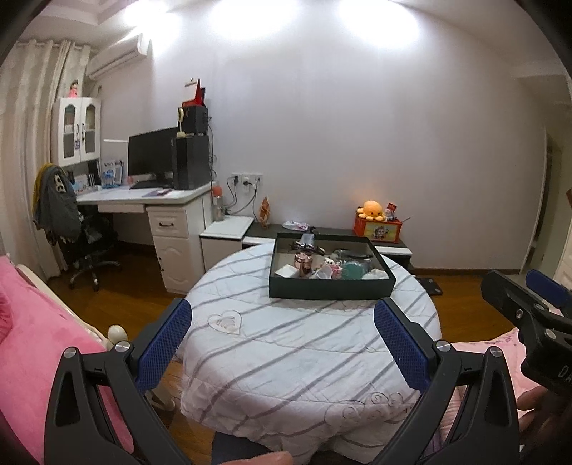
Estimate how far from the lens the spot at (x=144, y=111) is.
The camera is 1486 mm from the spot at (x=144, y=111).

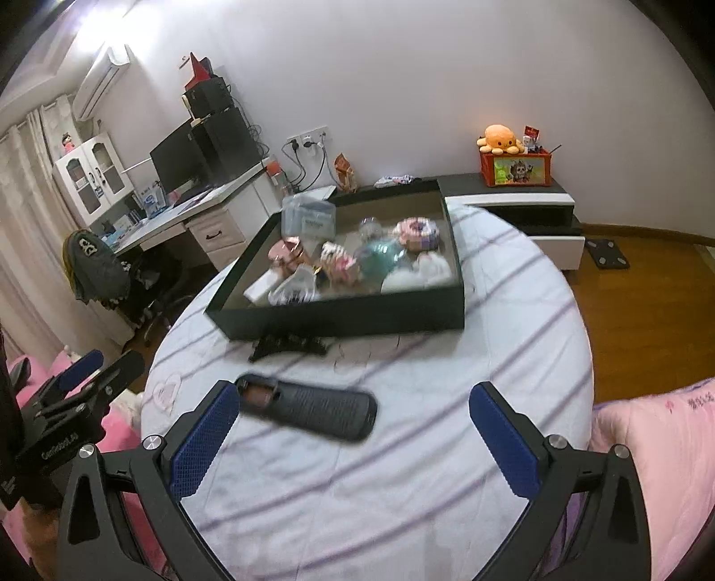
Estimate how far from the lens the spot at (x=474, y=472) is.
The camera is 146 mm from the spot at (x=474, y=472).

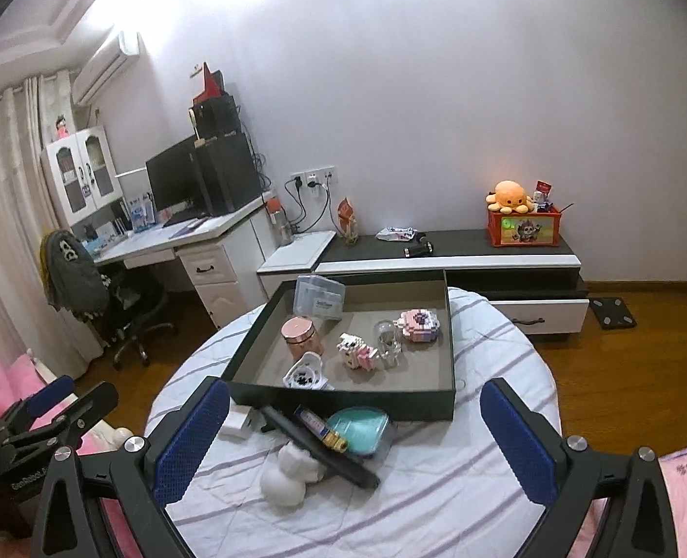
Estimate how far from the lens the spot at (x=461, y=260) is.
The camera is 1161 mm from the spot at (x=461, y=260).

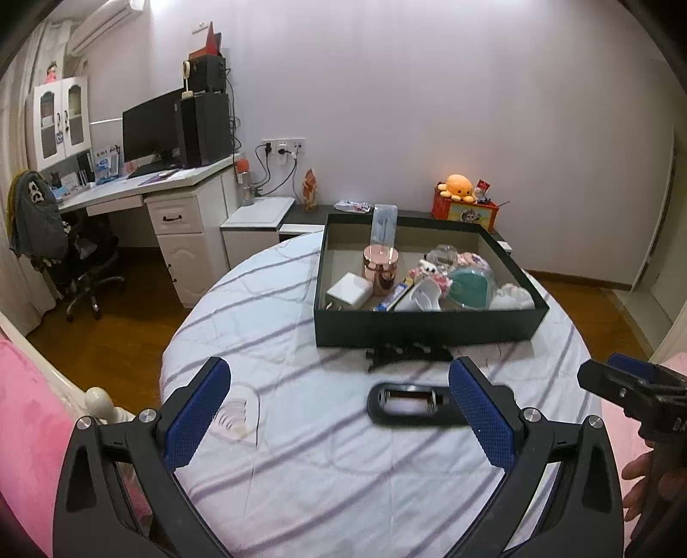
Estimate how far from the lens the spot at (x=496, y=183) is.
The camera is 1307 mm from the spot at (x=496, y=183).

